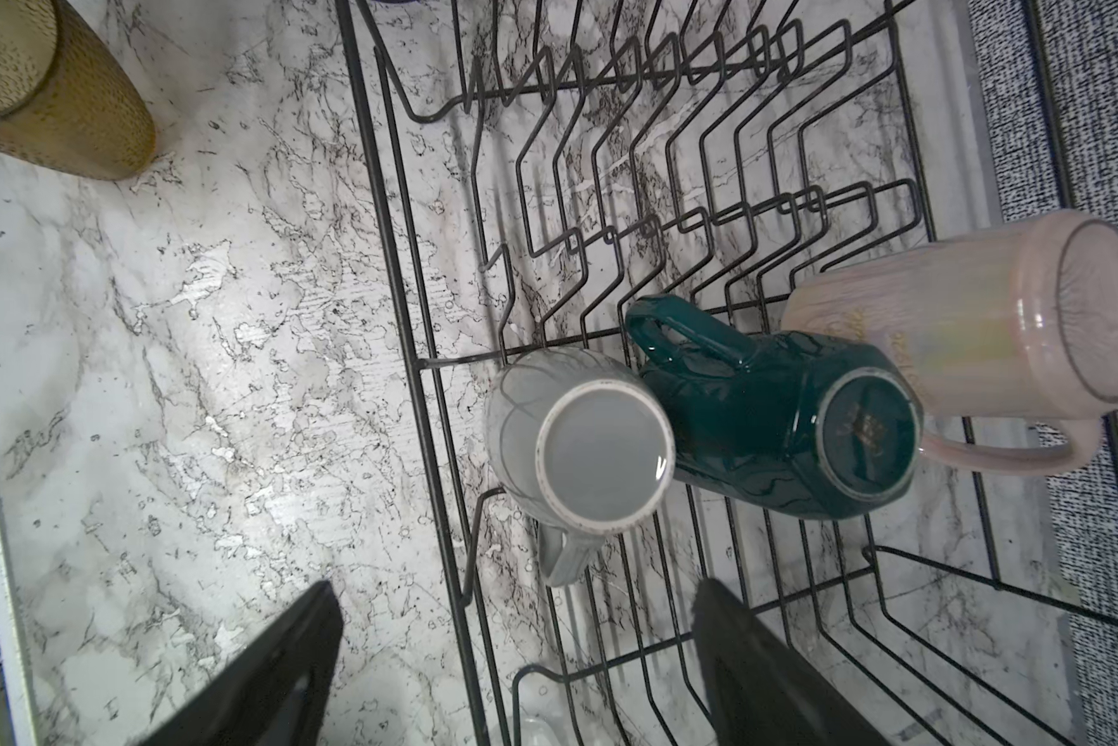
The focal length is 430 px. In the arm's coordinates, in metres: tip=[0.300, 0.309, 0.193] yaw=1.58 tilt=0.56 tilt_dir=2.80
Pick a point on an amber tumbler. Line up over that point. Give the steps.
Amber tumbler: at (57, 101)
Spot straight below the gripper: (460, 472)
Offset right in the picture: about -0.173 m
Offset up in the picture: about 0.156 m
Picture right, in the arm's axes = (cos(yaw), sin(yaw)) = (cos(1.58), sin(1.58)) = (-0.009, 1.000)
Picture up, in the arm's axes = (-sin(yaw), cos(yaw)) = (-1.000, -0.009)
Move = offset right * picture right + offset up * picture up = -0.173 * (-0.009, 1.000) + 0.156 * (-1.000, -0.009) = (-0.154, -0.174) m
New position = tip + move = (0.300, 0.309) + (-0.154, -0.174) = (0.146, 0.135) m
Length of the move = sqrt((-0.154)^2 + (-0.174)^2) = 0.232 m
Lined up already (within 0.02 m)? 0.232 >= 0.02, so no
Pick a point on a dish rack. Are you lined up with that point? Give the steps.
Dish rack: at (606, 88)
Spot straight below the gripper: (460, 472)
Offset right in the picture: about 0.098 m
Offset up in the picture: about 0.250 m
Picture right, in the arm's axes = (cos(yaw), sin(yaw)) = (cos(1.58), sin(1.58)) = (-0.009, 1.000)
Picture up, in the arm's axes = (-sin(yaw), cos(yaw)) = (-1.000, -0.009)
Move = offset right * picture right + offset up * picture up = 0.098 * (-0.009, 1.000) + 0.250 * (-1.000, -0.009) = (-0.251, 0.096) m
New position = tip + move = (0.300, 0.309) + (-0.251, 0.096) = (0.049, 0.405) m
Length of the move = sqrt((-0.251)^2 + 0.096^2) = 0.269 m
Lined up (within 0.02 m)? 0.269 >= 0.02, so no
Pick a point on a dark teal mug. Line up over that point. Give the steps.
Dark teal mug: at (792, 410)
Spot straight below the gripper: (460, 472)
Offset right in the picture: about 0.113 m
Offset up in the picture: about 0.041 m
Picture right, in the arm's axes = (cos(yaw), sin(yaw)) = (cos(1.58), sin(1.58)) = (-0.009, 1.000)
Picture up, in the arm's axes = (-sin(yaw), cos(yaw)) = (-1.000, -0.009)
Move = offset right * picture right + offset up * picture up = 0.113 * (-0.009, 1.000) + 0.041 * (-1.000, -0.009) = (-0.042, 0.113) m
New position = tip + move = (0.300, 0.309) + (-0.042, 0.113) = (0.258, 0.422) m
Length of the move = sqrt((-0.042)^2 + 0.113^2) = 0.121 m
Lined up already (within 0.02 m)? 0.121 >= 0.02, so no
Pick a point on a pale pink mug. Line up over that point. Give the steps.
Pale pink mug: at (1003, 312)
Spot straight below the gripper: (460, 472)
Offset right in the picture: about 0.218 m
Offset up in the picture: about 0.080 m
Picture right, in the arm's axes = (cos(yaw), sin(yaw)) = (cos(1.58), sin(1.58)) = (-0.009, 1.000)
Picture up, in the arm's axes = (-sin(yaw), cos(yaw)) = (-1.000, -0.009)
Move = offset right * picture right + offset up * picture up = 0.218 * (-0.009, 1.000) + 0.080 * (-1.000, -0.009) = (-0.082, 0.217) m
New position = tip + move = (0.300, 0.309) + (-0.082, 0.217) = (0.218, 0.526) m
Length of the move = sqrt((-0.082)^2 + 0.217^2) = 0.232 m
Lined up already (within 0.02 m)? 0.232 >= 0.02, so no
